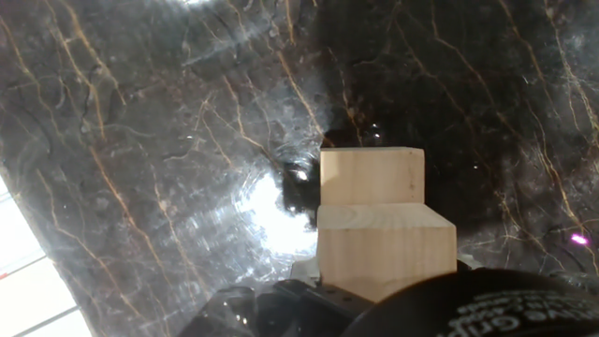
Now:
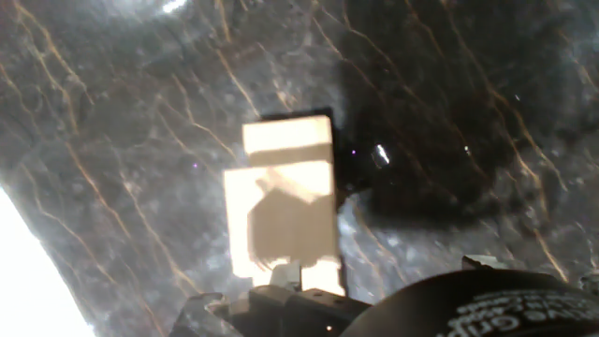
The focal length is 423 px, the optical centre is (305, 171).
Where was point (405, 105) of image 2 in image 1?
[495, 133]
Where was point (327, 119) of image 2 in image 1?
[422, 153]
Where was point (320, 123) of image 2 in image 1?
[416, 157]
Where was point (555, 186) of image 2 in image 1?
out of view
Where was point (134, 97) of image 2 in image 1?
[175, 101]
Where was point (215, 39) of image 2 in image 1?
[276, 38]
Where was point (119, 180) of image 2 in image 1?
[152, 197]
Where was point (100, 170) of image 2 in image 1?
[130, 184]
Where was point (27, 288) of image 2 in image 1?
[35, 314]
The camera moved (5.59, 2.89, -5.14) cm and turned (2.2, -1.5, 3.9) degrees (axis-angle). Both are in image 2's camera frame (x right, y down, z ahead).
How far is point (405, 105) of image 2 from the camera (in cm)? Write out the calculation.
Match in image 1: (495, 133)
Lens distortion: small
Corrected for the turn = (495, 133) rotated by (-2.2, 1.5, -3.9) degrees = (505, 136)
Disparity in x = 505 - 405 = 100 px
Pixels from centre = 505 - 305 = 200 px
Depth = (focal length × move right - pixels from centre × move ahead) / disparity = (423 × 5.59 - 200 × (-5.14)) / 100 = (2364.57 - (-1028)) / 100 = 3392.57 / 100 = 33.9 cm
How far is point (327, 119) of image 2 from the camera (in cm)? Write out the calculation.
Match in image 1: (422, 153)
Lens distortion: small
Corrected for the turn = (422, 153) rotated by (-2.2, 1.5, -3.9) degrees = (433, 161)
Disparity in x = 433 - 327 = 106 px
Pixels from centre = 433 - 305 = 128 px
Depth = (focal length × move right - pixels from centre × move ahead) / disparity = (423 × 5.59 - 128 × (-5.14)) / 106 = (2364.57 - (-657.92)) / 106 = 3022.49 / 106 = 28.5 cm
